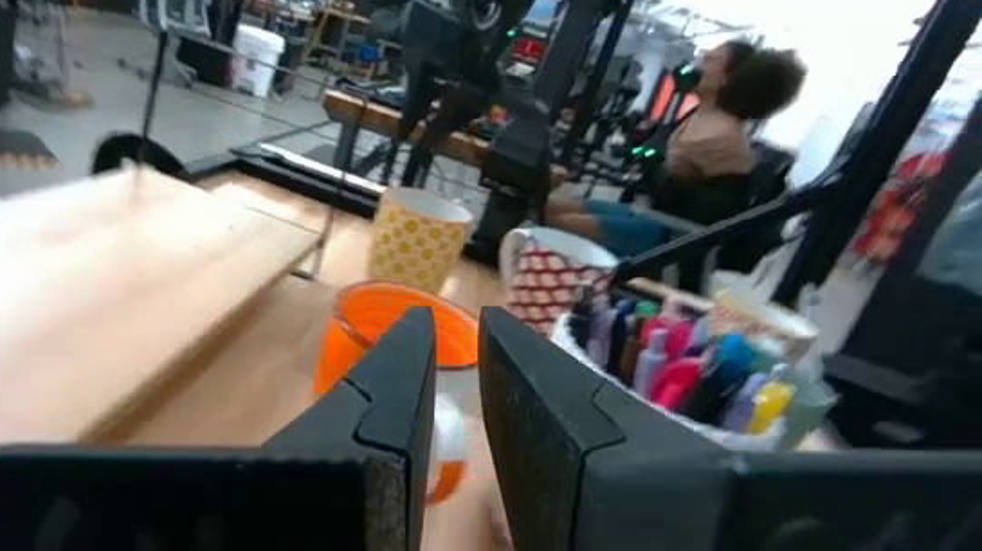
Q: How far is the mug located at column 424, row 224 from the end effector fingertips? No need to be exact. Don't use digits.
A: forty centimetres
